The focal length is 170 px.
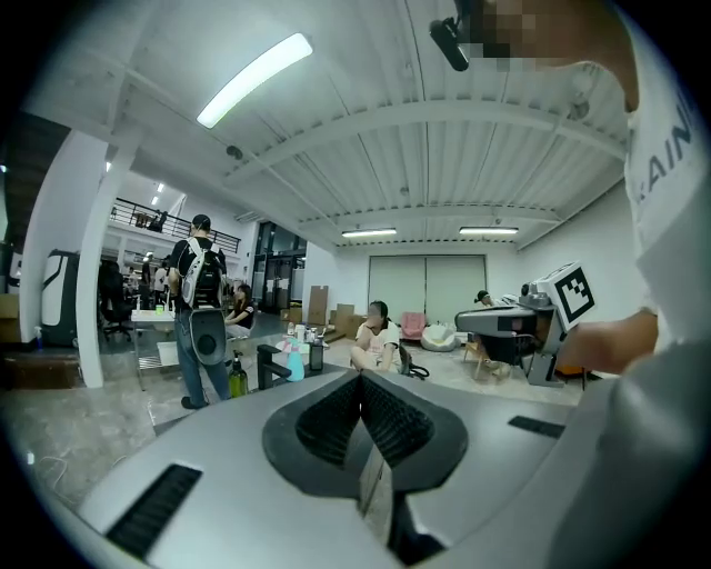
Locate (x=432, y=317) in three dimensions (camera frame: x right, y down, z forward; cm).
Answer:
(210.0, 88.6, 448.0)

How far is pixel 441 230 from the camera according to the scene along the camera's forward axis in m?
3.73

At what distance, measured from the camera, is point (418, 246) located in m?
4.61

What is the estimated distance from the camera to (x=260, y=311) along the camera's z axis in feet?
19.66

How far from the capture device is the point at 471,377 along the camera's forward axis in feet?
7.12

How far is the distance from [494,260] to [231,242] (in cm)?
890.3

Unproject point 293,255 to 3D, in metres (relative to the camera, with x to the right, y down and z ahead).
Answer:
(-2.234, -1.075, 5.551)

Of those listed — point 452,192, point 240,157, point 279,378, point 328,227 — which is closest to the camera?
point 279,378

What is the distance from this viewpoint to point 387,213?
9.854ft

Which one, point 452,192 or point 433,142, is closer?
point 433,142

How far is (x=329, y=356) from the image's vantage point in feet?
10.75

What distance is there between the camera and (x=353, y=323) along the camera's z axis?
4.79 metres

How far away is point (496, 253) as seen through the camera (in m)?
3.90

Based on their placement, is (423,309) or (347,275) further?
(347,275)

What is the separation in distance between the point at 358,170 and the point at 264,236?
5.15 metres

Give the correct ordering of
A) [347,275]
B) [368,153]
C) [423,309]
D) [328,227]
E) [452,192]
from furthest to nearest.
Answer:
[347,275]
[423,309]
[328,227]
[452,192]
[368,153]

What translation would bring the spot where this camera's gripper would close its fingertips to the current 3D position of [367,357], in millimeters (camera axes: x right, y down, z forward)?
(67, 553, 1251)

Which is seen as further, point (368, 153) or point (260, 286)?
point (260, 286)

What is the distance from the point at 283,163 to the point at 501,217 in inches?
142.84

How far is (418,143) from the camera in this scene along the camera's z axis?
149.0 centimetres

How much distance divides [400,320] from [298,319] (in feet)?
10.72

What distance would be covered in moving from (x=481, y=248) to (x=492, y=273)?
0.78 m

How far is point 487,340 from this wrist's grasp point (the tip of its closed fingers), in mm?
213

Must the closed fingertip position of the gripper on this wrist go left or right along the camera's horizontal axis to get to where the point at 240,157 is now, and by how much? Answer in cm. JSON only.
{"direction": "left", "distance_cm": 122.6}

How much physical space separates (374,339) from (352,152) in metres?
2.15

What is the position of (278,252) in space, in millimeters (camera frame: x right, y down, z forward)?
(-2920, -1213, 5728)

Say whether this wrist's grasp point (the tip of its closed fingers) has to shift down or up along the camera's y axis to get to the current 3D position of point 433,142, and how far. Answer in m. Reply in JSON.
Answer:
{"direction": "up", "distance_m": 1.649}
